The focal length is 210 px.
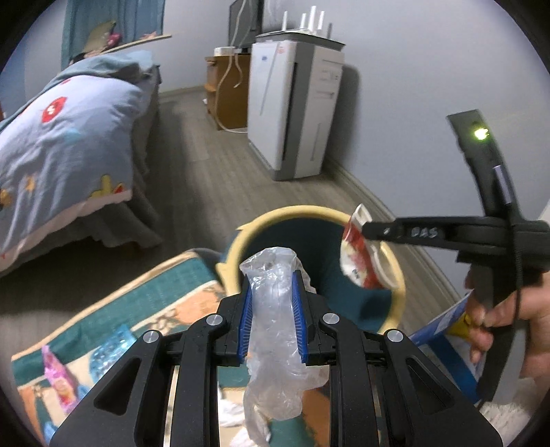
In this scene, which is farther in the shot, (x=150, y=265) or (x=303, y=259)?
(x=150, y=265)

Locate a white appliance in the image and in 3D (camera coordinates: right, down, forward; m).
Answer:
(295, 102), at (0.070, -0.428, 0.637)

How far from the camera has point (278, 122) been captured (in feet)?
2.27

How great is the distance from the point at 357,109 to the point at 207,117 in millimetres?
1188

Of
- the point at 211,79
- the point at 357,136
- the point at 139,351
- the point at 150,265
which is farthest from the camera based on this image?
the point at 211,79

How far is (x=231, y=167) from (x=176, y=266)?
71.9cm

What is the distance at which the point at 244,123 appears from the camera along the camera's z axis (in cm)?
123.6

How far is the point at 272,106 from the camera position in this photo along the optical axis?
0.70 metres

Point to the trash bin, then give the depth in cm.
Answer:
(240,237), 30.1 cm

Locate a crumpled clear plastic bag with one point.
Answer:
[275, 330]

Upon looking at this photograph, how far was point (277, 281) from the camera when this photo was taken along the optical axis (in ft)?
0.39

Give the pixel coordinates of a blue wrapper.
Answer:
(110, 347)

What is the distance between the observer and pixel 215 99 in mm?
1079

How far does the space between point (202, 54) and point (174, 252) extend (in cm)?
270.0

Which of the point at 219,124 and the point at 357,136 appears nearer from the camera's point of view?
the point at 357,136

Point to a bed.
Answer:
[62, 137]

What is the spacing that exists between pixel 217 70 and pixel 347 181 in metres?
0.96

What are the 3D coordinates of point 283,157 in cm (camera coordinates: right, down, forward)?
(3.1, -27.1, 79.5)

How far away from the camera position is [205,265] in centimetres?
30.9

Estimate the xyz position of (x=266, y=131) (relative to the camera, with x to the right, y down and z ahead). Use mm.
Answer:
(-34, -390, 803)

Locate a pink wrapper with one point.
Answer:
(59, 384)

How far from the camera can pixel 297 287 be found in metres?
0.10

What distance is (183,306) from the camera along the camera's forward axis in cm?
24.8
